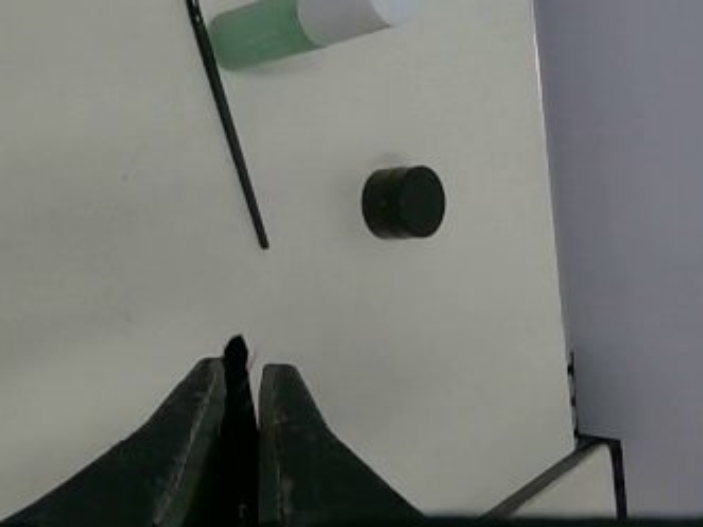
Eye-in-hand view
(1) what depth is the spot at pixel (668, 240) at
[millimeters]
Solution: It's about 694mm away.
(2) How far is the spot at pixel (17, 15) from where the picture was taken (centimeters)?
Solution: The spot at pixel (17, 15) sits about 35.6cm away.
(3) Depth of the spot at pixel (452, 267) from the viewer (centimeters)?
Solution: Depth: 58.8cm.
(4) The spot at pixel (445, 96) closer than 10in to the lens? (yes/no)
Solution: no
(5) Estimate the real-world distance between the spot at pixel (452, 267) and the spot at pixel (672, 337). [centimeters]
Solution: 23.6cm or so.
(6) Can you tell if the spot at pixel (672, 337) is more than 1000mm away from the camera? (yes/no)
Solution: no
